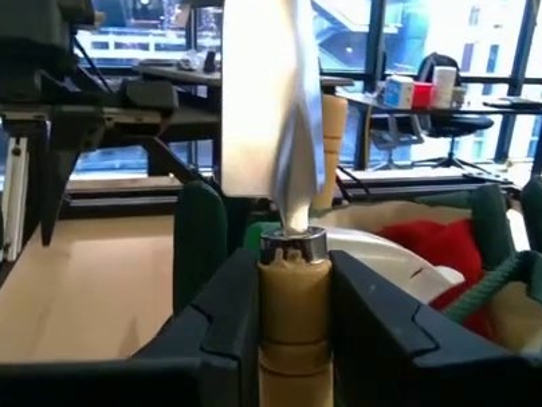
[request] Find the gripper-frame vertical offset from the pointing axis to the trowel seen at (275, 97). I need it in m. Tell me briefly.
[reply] 0.040 m up in the wrist view.
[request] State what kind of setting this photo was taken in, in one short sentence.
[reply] It was taken indoors in a room like an office or lab, with desks and chairs.
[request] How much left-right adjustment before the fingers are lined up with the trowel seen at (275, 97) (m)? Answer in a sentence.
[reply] That's 0.006 m left.
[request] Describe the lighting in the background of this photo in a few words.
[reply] Bright daylight through large windows
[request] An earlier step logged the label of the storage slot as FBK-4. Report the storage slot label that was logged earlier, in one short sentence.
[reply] The storage slot label logged earlier was FBK-4.
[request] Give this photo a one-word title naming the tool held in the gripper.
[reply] Trowel
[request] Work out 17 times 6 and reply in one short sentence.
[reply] 17 times 6 is 102.
